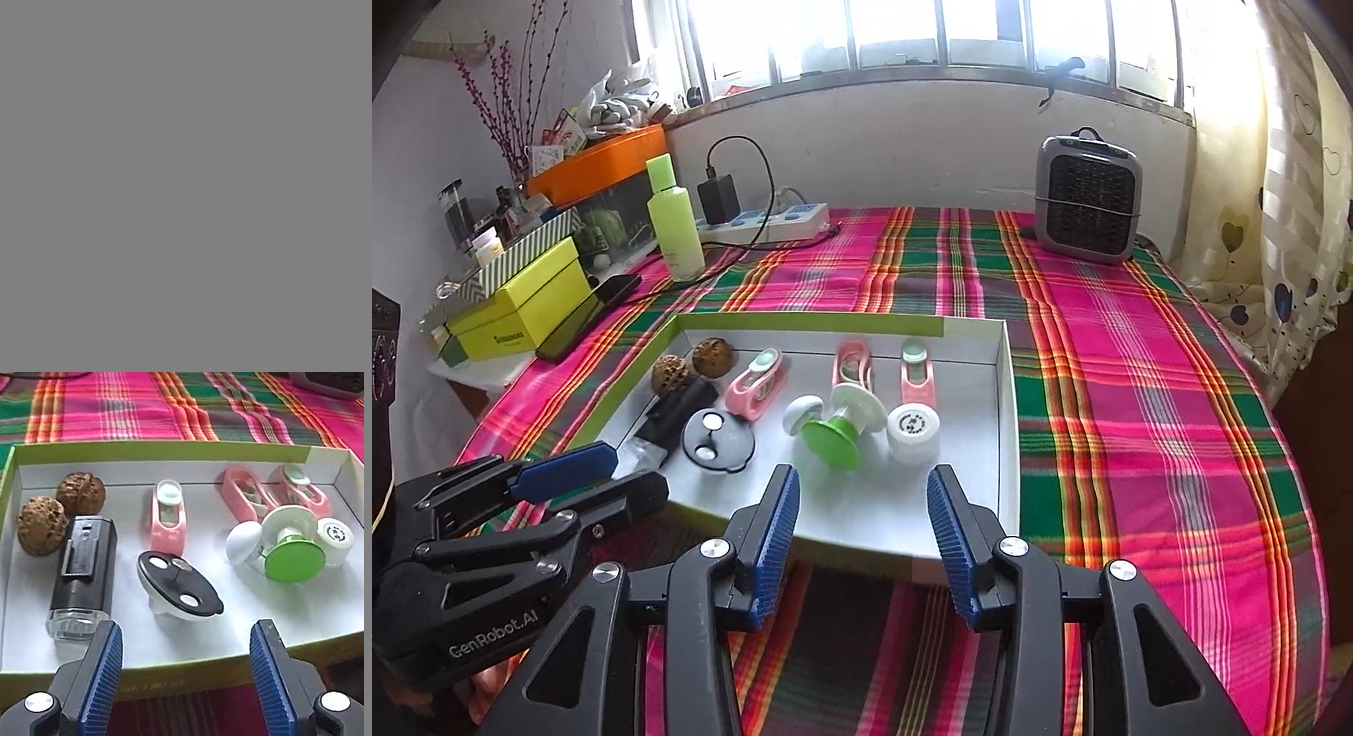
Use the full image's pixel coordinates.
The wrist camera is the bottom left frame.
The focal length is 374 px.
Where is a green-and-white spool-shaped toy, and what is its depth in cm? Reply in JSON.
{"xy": [286, 545], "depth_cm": 18.9}
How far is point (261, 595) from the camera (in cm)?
20.0
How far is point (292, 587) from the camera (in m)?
0.207
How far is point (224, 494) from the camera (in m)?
0.247
